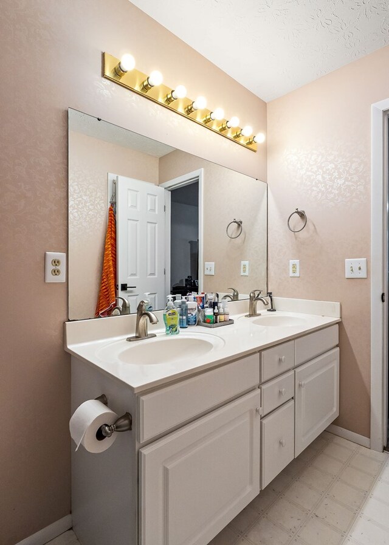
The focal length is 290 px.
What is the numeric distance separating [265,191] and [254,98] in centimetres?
66

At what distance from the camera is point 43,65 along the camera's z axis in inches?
44.6

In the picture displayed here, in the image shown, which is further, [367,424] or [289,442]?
[367,424]

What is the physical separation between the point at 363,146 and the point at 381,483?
1.81 metres

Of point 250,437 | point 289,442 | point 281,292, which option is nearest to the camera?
point 250,437

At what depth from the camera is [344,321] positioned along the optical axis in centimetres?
183

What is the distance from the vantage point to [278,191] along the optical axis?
85.0 inches

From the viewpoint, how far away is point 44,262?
114 centimetres

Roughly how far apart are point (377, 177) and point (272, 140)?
824 mm

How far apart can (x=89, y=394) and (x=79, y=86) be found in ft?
4.06

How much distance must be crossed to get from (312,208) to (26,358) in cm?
182

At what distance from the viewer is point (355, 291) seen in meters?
1.77

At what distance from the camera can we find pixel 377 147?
1.68 metres

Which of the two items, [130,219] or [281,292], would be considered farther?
[281,292]

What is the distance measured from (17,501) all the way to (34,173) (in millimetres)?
1234

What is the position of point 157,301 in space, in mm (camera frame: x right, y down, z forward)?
(-190, 150, 1518)

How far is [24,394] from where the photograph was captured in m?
1.11

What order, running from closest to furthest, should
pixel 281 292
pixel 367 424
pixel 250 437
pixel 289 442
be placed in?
pixel 250 437 → pixel 289 442 → pixel 367 424 → pixel 281 292

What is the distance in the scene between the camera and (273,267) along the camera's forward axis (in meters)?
2.20

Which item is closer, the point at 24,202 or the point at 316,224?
the point at 24,202

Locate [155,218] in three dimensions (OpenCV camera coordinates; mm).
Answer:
(-202, -279, 1517)

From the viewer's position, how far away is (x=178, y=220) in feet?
5.43

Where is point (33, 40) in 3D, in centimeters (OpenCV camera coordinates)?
(-61, -88, 111)
